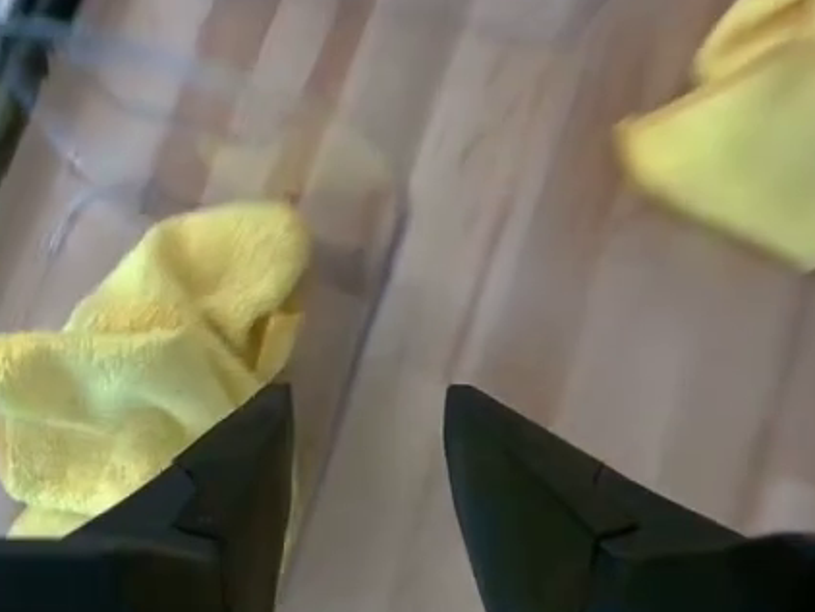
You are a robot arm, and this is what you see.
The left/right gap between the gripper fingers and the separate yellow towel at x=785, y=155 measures 17 centimetres to the right.
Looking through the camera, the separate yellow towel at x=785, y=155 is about 24 centimetres away.
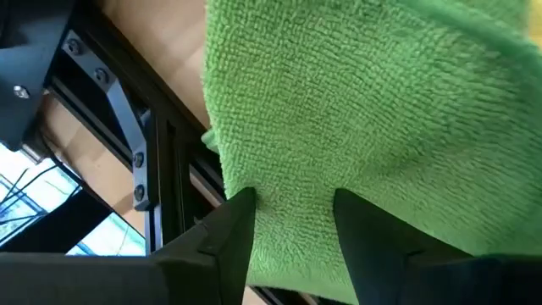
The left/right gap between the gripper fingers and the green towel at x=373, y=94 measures 3 centimetres to the right.
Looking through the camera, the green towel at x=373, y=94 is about 10 centimetres away.
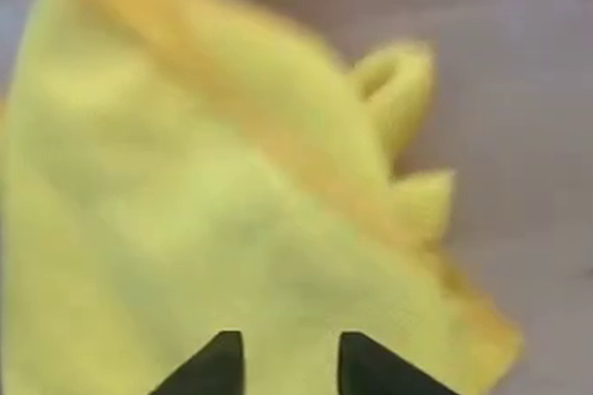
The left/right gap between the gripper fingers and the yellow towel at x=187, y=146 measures 3 centimetres to the left.
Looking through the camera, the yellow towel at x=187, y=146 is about 17 centimetres away.
